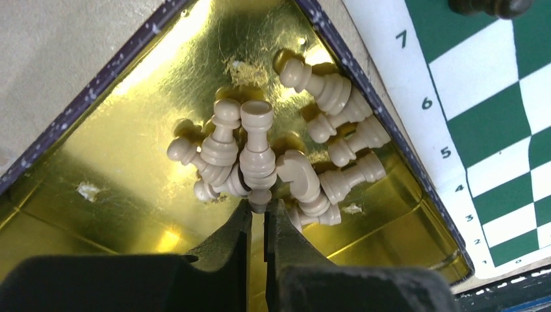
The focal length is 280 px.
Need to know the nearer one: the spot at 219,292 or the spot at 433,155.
spot at 219,292
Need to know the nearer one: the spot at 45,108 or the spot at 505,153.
spot at 45,108
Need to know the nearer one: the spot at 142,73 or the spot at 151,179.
spot at 142,73
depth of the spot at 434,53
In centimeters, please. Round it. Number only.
12
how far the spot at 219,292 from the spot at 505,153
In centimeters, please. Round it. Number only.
18
